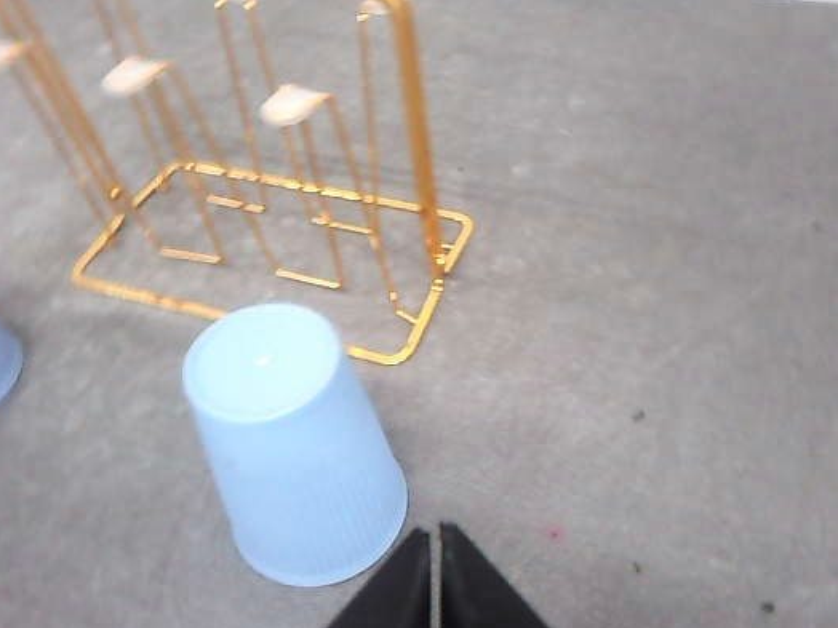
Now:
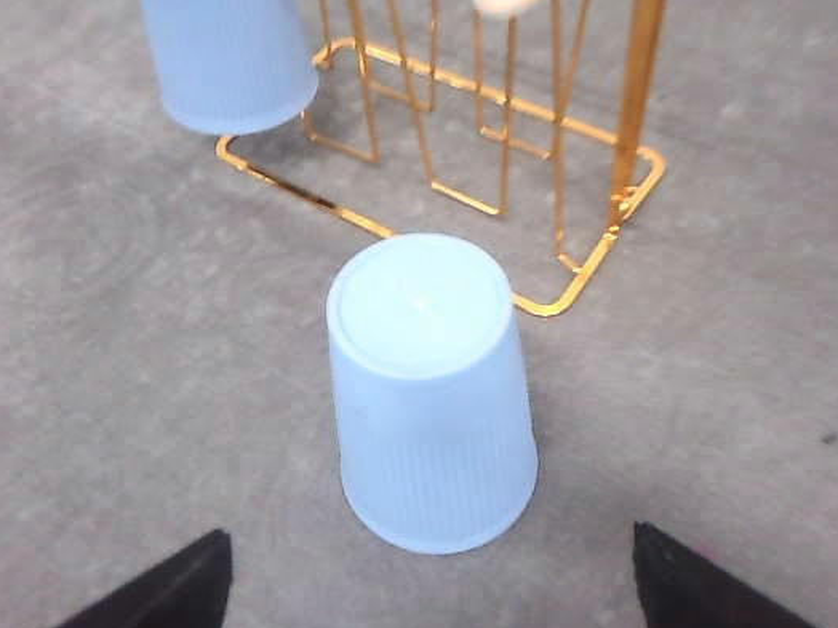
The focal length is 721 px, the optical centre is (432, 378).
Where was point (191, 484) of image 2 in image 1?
[92, 577]
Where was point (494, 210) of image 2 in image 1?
[336, 284]
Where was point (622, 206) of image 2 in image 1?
[440, 261]
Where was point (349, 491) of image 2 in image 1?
[241, 546]
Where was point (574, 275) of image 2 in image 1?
[413, 325]
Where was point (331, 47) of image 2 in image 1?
[166, 171]
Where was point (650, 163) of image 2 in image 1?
[460, 224]
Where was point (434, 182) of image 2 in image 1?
[278, 270]
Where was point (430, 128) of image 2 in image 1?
[268, 226]
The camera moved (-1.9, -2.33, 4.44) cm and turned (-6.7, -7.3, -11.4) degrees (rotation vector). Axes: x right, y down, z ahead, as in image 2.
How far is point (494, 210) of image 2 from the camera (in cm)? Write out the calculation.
Match in image 1: (336, 284)
Lens distortion: small
Corrected for the turn = (336, 284) rotated by (6.7, 7.3, 11.4) degrees = (456, 190)
Shift in x = 456 - 494 = -38 px
Pixels from centre = 456 - 432 = 24 px
Depth = (focal length · move right - pixels from centre · move ahead) / shift = (721 · (-1.9) - 24 · 4.44) / (-38) = (-1369.9 - 106.56) / (-38) = -1476.46 / (-38) = 38.9 cm
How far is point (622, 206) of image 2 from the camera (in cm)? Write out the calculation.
Match in image 1: (440, 261)
Lens distortion: small
Corrected for the turn = (440, 261) rotated by (6.7, 7.3, 11.4) degrees = (566, 184)
Shift in x = 566 - 622 = -56 px
Pixels from centre = 566 - 432 = 134 px
Depth = (focal length · move right - pixels from centre · move ahead) / shift = (721 · (-1.9) - 134 · 4.44) / (-56) = (-1369.9 - 594.96) / (-56) = -1964.86 / (-56) = 35.1 cm
